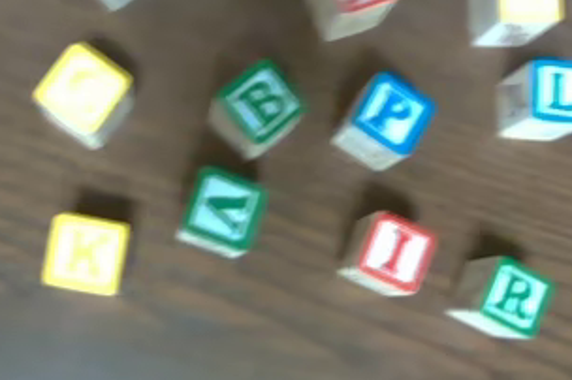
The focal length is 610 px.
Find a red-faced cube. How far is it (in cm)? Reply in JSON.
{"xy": [392, 245], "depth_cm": 27.4}
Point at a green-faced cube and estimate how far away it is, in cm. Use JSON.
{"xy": [258, 106], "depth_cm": 26.9}
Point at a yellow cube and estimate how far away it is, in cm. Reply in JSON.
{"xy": [87, 239], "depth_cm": 25.6}
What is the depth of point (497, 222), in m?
0.314
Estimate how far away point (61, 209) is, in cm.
28.5
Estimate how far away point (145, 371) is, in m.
0.287
